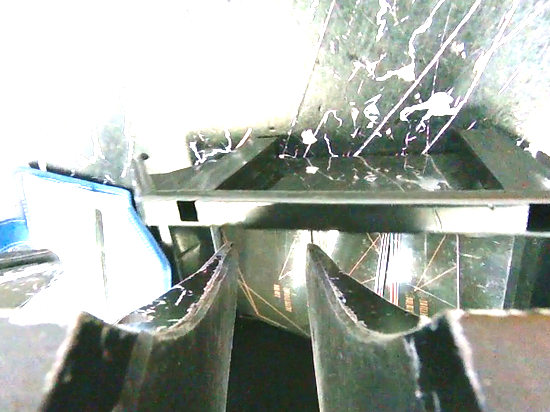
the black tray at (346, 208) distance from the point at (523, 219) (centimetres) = 3.9
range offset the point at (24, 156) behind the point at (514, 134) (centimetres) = 8.1
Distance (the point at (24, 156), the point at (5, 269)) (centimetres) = 7.2
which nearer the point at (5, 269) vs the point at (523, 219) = point at (523, 219)
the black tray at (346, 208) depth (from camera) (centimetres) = 8.9
